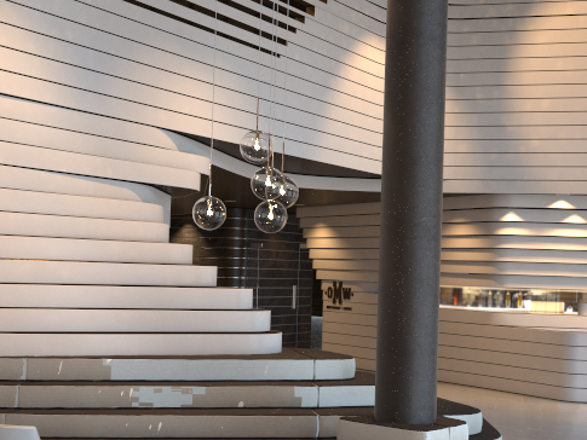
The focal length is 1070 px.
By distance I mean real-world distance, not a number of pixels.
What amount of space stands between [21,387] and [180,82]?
146 inches

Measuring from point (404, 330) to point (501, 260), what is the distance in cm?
858

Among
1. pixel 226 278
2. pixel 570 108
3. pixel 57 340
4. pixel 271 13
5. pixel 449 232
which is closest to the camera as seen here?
pixel 57 340

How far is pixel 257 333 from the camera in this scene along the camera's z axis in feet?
29.1

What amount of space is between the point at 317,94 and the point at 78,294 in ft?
16.9

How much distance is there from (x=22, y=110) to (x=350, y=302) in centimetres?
1006

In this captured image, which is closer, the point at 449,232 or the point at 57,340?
the point at 57,340

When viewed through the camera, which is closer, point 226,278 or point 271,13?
point 271,13

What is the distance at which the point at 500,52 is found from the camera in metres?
14.2

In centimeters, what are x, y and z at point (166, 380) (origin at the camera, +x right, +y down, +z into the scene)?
(-96, 121, 800)

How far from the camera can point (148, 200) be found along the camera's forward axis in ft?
32.2

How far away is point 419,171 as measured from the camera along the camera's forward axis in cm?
637

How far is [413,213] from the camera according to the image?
6.36m

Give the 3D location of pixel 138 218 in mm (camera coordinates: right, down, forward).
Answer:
(-1346, -13, 9294)

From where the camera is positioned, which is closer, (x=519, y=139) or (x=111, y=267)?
(x=111, y=267)

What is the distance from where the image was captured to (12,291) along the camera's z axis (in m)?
7.91

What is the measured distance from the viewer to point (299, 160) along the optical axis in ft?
41.0

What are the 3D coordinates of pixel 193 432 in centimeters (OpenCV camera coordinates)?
(-72, 152, 758)

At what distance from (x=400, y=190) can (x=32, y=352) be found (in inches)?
125

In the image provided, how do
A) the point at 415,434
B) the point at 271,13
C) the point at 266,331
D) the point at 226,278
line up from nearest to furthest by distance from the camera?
the point at 415,434 < the point at 266,331 < the point at 271,13 < the point at 226,278

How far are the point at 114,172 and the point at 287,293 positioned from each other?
33.3ft

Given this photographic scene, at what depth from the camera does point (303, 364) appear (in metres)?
8.32

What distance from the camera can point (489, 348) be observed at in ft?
49.2
